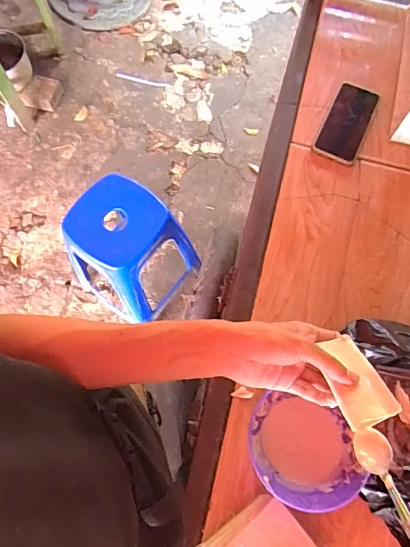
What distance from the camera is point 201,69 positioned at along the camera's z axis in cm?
194.1

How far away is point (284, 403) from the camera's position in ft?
1.867

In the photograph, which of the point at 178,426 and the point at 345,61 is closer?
the point at 178,426

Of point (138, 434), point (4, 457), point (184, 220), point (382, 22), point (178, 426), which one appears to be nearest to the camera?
point (4, 457)

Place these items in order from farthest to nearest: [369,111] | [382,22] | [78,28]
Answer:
[78,28]
[382,22]
[369,111]

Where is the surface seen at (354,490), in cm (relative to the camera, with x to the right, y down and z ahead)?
(17.7, 25.8, 49.4)

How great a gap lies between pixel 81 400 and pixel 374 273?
19.29 inches

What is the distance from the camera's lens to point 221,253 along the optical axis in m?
1.107

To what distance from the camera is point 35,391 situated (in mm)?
326

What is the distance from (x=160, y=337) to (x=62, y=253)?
1.274 m

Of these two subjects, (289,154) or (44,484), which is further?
(289,154)

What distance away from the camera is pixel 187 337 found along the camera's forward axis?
408mm

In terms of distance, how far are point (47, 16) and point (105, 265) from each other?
53.49 inches

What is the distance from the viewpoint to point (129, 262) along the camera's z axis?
1.106m

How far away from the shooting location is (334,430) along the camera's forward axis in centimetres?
55.5

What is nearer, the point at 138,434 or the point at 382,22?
the point at 138,434

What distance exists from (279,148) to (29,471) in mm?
657

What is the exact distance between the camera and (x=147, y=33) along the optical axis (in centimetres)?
201.3

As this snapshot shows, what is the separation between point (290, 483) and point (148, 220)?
2.551 feet

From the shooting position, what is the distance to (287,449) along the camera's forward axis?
1.790ft

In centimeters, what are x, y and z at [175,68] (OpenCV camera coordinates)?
(-13.8, -95.0, 193.0)

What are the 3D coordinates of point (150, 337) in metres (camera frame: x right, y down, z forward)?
(-0.053, 0.062, 0.403)

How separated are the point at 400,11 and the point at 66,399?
1.000m
